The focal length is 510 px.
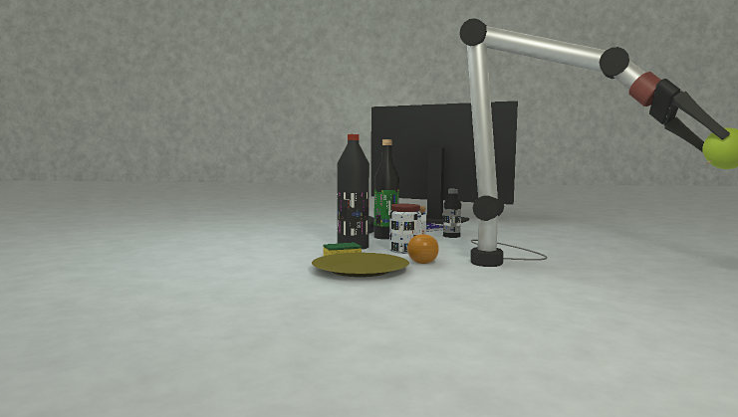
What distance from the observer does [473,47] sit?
117.1 centimetres

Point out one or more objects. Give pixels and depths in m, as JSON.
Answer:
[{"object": "monitor", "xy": [442, 151], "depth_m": 1.927}, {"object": "plate", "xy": [360, 264], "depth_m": 1.195}, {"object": "bottle", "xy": [385, 191], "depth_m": 1.542}, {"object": "jar", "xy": [403, 226], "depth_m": 1.328}]

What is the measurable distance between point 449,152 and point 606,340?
1.273 m

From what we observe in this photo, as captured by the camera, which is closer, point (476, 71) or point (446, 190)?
point (476, 71)

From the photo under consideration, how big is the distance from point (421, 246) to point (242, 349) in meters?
0.589

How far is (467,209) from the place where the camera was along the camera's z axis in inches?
93.64

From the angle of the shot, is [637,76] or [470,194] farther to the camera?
[470,194]

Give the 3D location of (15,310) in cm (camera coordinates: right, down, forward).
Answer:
(-58.7, 16.9, 85.6)

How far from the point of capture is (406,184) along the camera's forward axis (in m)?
2.036

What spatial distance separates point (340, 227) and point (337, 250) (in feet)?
0.484

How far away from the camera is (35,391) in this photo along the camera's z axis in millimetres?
568

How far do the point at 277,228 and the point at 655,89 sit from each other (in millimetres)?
1199

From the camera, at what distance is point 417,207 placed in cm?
134.0

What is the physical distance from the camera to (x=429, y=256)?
119.3 cm

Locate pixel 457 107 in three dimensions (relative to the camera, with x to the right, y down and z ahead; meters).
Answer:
(0.328, -0.372, 1.901)

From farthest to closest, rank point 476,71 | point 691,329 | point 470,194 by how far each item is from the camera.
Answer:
1. point 470,194
2. point 476,71
3. point 691,329

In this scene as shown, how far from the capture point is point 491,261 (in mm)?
1186

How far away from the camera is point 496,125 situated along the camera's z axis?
1.835 m
